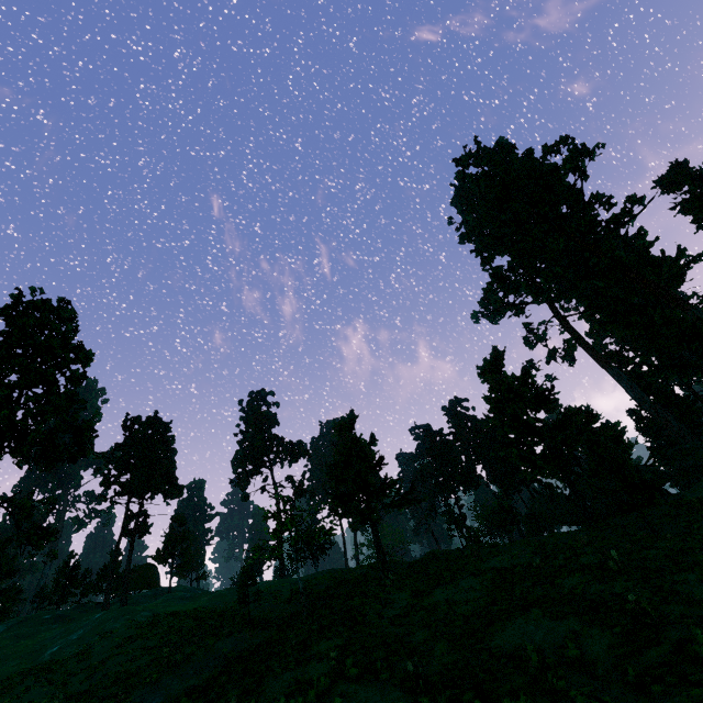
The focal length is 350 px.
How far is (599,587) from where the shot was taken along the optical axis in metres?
12.7

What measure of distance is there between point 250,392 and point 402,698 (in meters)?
61.1

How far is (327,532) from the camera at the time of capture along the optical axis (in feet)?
83.2

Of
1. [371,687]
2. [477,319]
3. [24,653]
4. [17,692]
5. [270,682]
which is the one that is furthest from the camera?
[477,319]

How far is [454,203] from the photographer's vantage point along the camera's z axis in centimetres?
7206

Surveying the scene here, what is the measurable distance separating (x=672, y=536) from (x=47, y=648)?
1754 inches

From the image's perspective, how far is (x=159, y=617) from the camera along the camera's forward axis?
28906 mm

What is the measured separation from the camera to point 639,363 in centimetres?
5616

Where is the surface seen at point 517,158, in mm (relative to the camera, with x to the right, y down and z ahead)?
(15816, -18321, 33406)

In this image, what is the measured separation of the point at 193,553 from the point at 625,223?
8267cm

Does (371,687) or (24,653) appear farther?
(24,653)

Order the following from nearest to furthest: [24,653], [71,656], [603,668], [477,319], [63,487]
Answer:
[603,668]
[71,656]
[24,653]
[477,319]
[63,487]

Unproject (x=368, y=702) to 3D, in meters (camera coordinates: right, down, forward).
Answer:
(0.46, 9.58, 9.59)

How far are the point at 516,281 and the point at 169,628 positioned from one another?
154 feet

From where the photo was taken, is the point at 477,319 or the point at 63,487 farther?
the point at 63,487

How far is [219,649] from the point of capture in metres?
18.1

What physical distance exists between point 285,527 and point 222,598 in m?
14.6

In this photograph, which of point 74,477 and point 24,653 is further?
point 74,477

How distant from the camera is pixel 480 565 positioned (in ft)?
65.9

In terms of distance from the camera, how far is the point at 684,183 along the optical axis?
52.8 m

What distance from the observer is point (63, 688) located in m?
20.8

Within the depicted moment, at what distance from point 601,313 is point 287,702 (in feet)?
198

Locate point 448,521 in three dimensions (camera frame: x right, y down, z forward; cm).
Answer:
(958, 1672, 3462)
